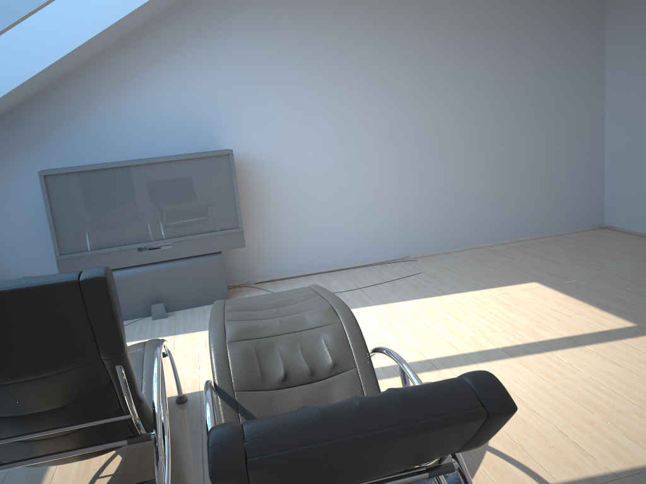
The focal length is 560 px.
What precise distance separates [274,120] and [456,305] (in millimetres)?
2611

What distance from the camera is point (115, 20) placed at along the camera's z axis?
4.59 meters

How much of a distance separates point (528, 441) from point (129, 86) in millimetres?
4581

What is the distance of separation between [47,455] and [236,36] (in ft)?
14.5

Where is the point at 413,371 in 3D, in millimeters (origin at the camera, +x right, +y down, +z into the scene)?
(344, 492, 2124)

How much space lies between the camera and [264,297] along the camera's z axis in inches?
125

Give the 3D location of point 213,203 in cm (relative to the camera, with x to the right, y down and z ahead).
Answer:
(-104, -37, 532)

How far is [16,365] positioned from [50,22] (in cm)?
370

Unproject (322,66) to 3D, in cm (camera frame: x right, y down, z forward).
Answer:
(-1, -180, 572)

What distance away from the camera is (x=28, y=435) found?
1994 millimetres

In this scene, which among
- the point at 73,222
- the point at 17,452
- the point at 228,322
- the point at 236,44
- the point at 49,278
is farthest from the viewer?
the point at 236,44

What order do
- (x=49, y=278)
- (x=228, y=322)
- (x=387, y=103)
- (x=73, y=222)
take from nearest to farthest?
(x=49, y=278) < (x=228, y=322) < (x=73, y=222) < (x=387, y=103)

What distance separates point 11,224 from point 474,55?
502 centimetres

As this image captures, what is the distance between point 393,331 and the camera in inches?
168

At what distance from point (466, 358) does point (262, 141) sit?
3131 millimetres

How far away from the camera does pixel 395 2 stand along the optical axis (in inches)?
227

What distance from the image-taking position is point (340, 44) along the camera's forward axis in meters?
5.72

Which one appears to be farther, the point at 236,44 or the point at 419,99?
the point at 419,99

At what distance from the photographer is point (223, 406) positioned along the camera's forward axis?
236 cm

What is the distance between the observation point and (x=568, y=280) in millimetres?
5060

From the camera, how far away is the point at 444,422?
1310mm

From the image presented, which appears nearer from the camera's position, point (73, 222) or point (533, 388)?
point (533, 388)

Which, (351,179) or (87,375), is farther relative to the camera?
(351,179)
